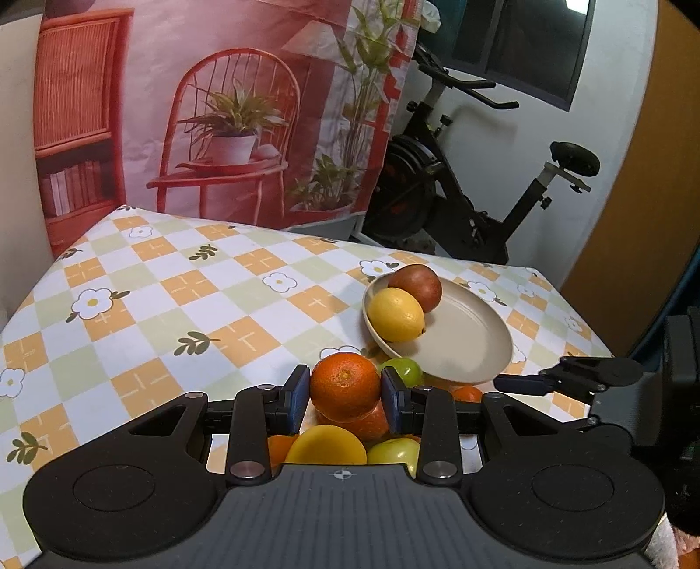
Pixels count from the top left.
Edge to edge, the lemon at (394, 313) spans 53 millimetres.
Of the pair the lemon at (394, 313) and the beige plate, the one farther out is the beige plate.
